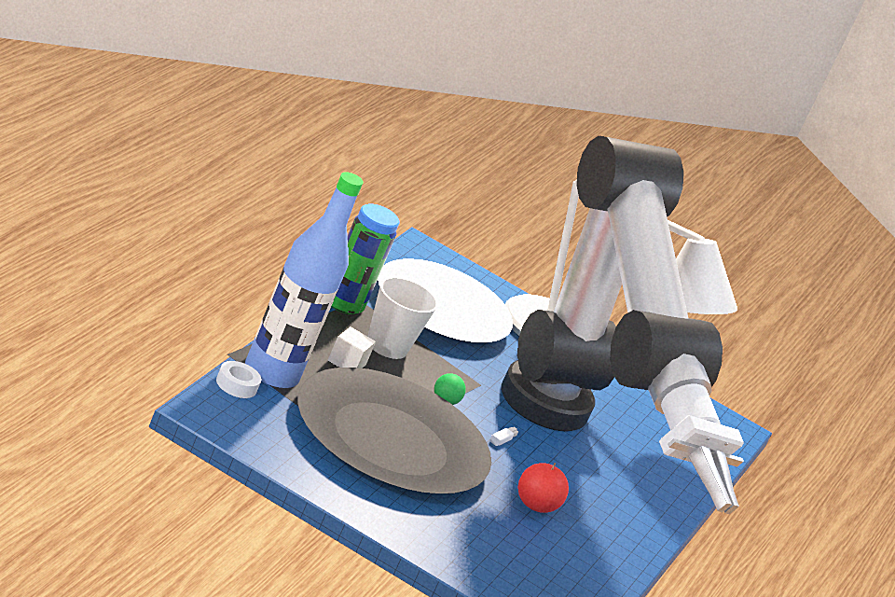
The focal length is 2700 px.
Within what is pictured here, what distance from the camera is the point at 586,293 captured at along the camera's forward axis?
142.96 inches

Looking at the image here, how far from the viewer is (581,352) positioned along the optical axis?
11.972ft

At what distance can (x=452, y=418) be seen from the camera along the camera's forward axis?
11.748 feet

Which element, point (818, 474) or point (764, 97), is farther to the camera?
point (764, 97)

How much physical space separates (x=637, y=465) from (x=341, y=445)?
18.67 inches

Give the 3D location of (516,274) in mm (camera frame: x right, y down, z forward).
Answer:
(157, -54, 6180)

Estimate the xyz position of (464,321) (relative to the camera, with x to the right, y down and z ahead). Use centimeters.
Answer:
(2.5, 3.3, 385.0)

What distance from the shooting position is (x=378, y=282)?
3.81 m

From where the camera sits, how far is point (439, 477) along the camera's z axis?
3.46m

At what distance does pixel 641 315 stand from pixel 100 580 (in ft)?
5.01

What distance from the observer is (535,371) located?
3663 mm

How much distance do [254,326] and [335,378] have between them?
199.8cm

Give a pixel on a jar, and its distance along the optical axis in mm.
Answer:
[365,256], 3695 mm

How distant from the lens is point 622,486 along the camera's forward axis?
3629 mm

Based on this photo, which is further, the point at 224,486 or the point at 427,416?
the point at 224,486

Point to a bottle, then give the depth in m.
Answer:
(305, 292), 3.442 m

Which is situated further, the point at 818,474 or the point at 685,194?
the point at 685,194

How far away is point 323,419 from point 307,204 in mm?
2649

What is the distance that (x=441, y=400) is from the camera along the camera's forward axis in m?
3.60
